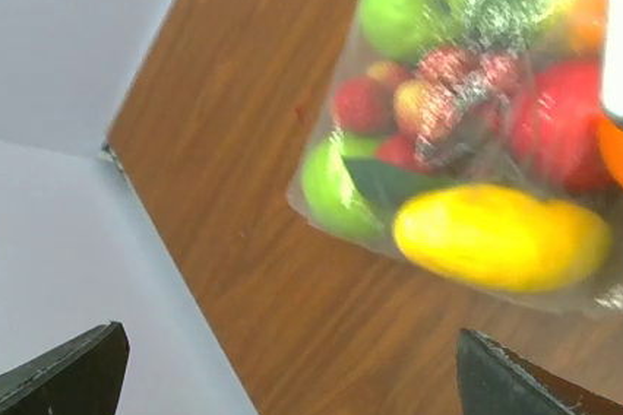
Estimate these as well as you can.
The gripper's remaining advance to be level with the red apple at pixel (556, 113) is 171mm.
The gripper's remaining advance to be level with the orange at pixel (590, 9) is 210mm.
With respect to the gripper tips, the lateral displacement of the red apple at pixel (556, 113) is 135mm right.
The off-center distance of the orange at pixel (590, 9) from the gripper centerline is 152mm right.
